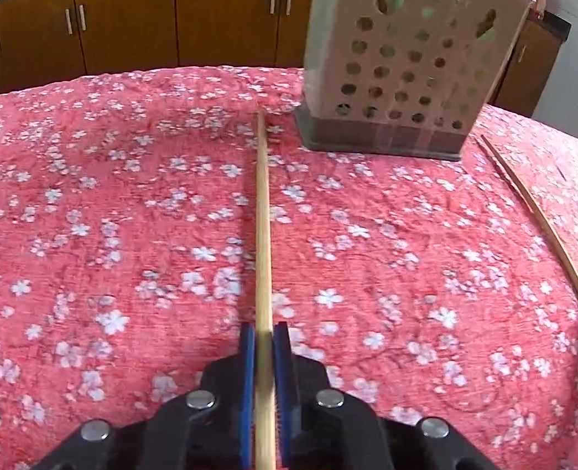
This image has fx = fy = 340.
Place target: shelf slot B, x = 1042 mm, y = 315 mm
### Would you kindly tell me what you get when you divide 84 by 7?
Dividing 84 by 7 gives 12.

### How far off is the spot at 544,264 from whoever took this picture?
In this image, the depth of the spot at 544,264 is roughly 18.1cm.

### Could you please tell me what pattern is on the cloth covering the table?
Small flowers

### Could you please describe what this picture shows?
A gripper holds or hovers over a thin wooden stick on a cloth-covered table, with a container full of holes and another stick further back.

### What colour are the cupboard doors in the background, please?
Brown

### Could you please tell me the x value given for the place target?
The x value given for the place target is 1042 mm.

